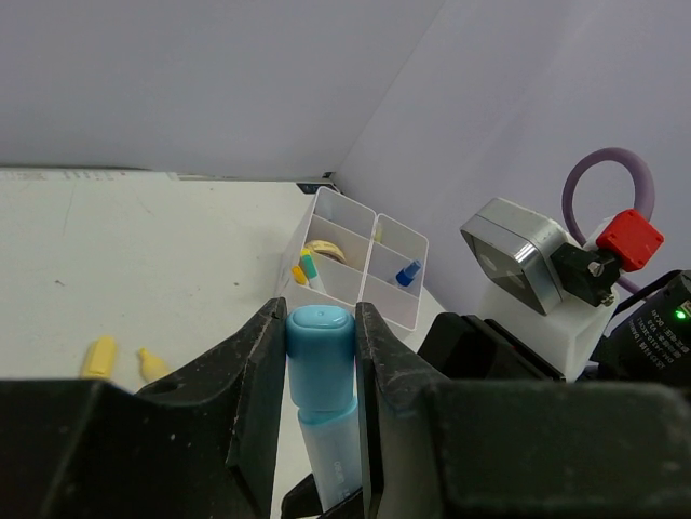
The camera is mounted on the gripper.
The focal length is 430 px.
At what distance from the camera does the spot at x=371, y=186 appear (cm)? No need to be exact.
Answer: 95 centimetres
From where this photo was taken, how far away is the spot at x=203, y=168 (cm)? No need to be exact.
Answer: 75 centimetres
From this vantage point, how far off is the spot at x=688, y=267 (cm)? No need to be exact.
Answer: 61 centimetres
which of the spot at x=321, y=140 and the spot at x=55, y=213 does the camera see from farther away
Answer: the spot at x=321, y=140
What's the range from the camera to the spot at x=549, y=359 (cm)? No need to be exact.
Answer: 18 centimetres
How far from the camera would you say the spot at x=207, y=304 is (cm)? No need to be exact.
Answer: 53 centimetres
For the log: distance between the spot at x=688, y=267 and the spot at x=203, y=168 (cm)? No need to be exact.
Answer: 78 centimetres
